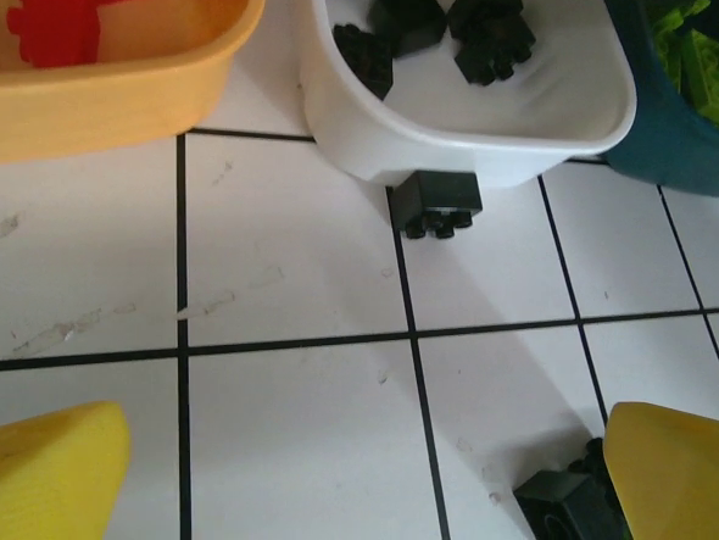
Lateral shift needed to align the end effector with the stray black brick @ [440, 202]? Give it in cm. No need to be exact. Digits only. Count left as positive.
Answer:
-3
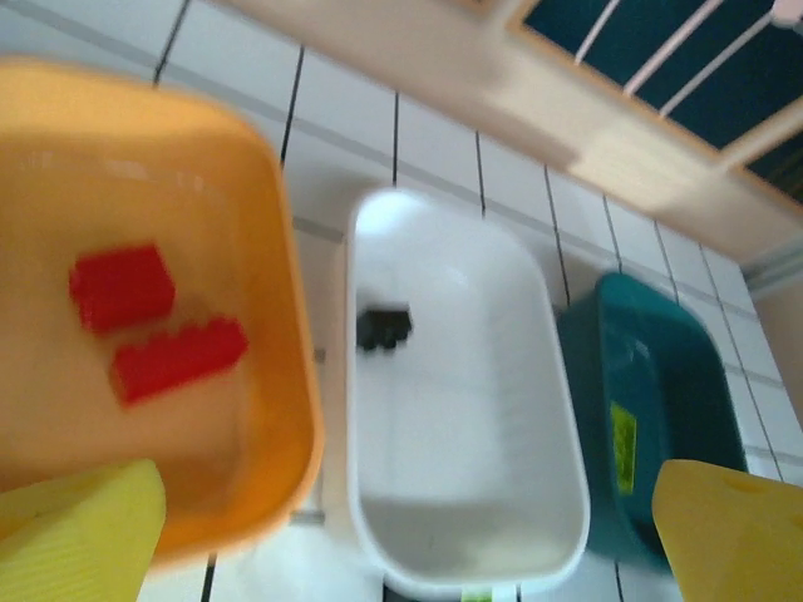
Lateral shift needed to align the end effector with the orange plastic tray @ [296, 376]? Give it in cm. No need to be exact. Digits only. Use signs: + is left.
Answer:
+5
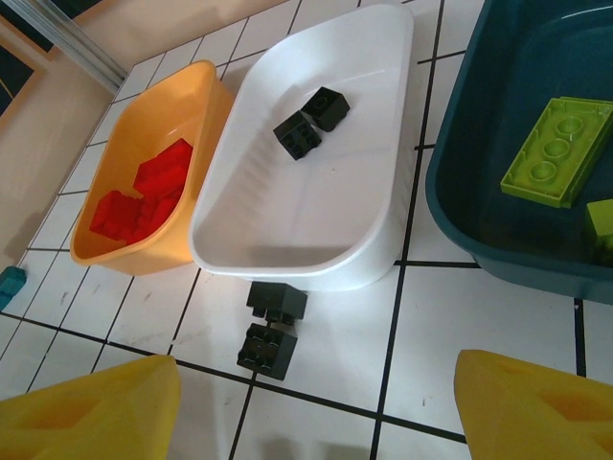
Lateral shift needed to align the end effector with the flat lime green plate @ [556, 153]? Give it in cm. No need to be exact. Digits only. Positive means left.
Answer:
-14
